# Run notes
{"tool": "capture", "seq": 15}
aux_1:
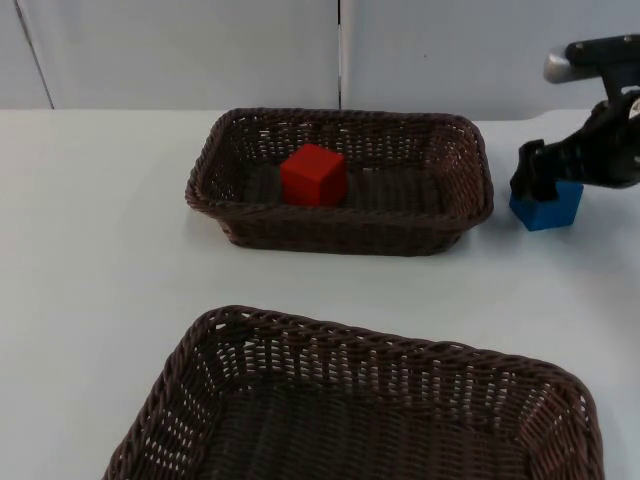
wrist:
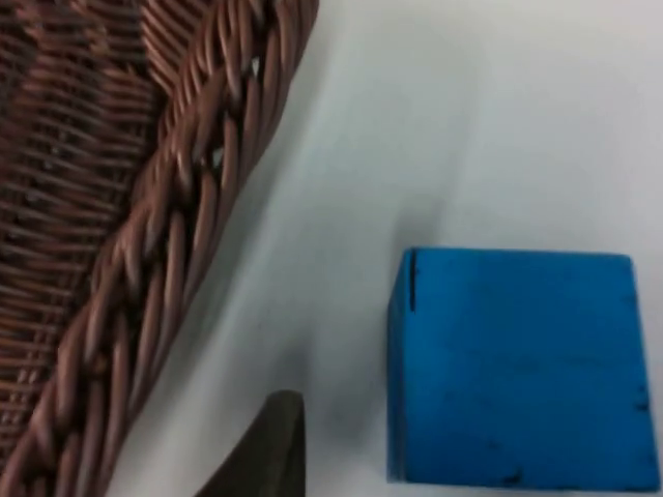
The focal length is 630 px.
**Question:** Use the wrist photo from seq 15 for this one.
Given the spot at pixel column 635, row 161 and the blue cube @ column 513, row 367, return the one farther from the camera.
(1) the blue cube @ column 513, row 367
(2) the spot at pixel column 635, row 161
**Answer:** (2)

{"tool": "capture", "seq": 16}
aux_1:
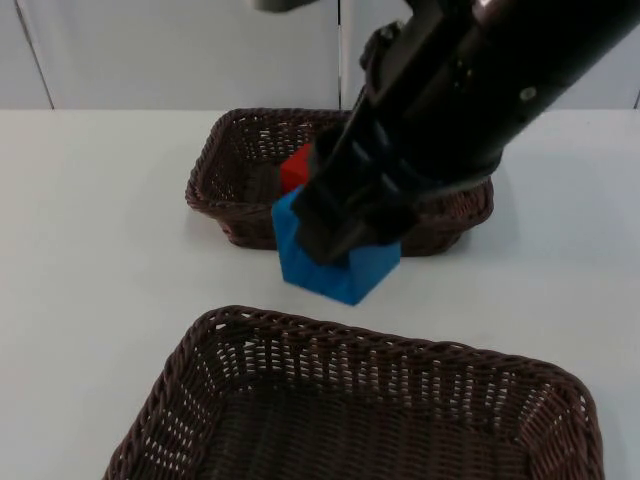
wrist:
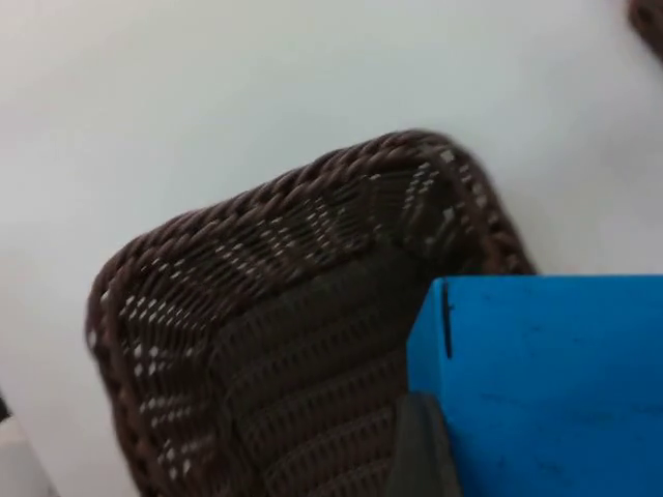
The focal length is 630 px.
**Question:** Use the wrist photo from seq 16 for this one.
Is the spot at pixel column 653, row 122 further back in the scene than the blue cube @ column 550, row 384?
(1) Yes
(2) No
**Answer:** (1)

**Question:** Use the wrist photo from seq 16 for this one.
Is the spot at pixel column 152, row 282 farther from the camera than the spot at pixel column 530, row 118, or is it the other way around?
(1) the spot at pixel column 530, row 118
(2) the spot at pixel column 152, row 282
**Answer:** (1)

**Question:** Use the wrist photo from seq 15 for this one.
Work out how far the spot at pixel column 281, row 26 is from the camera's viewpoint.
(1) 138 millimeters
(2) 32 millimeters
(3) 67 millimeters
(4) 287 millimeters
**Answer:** (1)

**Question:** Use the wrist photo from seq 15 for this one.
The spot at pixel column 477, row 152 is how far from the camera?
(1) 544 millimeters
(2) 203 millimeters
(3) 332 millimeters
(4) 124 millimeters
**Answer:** (2)

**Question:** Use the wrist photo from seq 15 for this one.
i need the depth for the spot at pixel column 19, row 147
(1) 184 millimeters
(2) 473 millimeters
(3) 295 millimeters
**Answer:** (1)

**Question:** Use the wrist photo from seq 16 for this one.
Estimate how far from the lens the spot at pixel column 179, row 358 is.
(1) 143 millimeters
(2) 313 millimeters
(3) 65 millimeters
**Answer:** (2)

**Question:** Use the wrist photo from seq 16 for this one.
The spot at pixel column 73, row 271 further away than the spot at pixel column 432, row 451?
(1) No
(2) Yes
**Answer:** (2)

